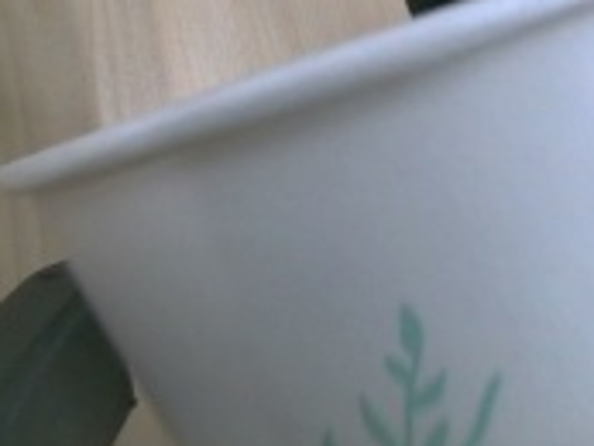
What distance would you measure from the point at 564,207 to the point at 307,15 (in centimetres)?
19.2

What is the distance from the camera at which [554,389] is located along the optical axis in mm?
65

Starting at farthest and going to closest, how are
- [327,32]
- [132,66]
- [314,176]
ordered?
[327,32] > [132,66] > [314,176]

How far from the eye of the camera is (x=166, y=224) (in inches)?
2.49

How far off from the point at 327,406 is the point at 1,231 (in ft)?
0.417

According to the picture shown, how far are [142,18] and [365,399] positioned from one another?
0.174m

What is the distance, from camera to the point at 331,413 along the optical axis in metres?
0.066

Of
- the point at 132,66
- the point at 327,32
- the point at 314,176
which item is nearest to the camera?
the point at 314,176

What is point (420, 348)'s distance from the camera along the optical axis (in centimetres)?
6.3

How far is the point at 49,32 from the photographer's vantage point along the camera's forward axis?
0.203 meters

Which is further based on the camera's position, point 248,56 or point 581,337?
point 248,56

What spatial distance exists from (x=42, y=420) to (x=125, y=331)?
0.48 inches

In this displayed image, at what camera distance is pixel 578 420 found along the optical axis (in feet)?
0.218

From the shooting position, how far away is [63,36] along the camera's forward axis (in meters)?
0.203

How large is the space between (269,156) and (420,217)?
0.013 metres

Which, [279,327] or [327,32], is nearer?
[279,327]

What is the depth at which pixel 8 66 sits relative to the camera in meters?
0.193

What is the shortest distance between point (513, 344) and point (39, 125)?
0.503ft

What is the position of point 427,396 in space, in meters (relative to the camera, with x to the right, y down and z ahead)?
(0.011, 0.015, 0.065)

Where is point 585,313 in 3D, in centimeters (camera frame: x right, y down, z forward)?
(2.5, 0.8, 6.4)

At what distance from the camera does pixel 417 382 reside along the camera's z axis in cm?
6.4

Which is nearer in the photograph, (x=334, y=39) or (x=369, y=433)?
(x=369, y=433)

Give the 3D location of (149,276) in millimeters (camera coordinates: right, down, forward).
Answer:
(-13, 5, 67)
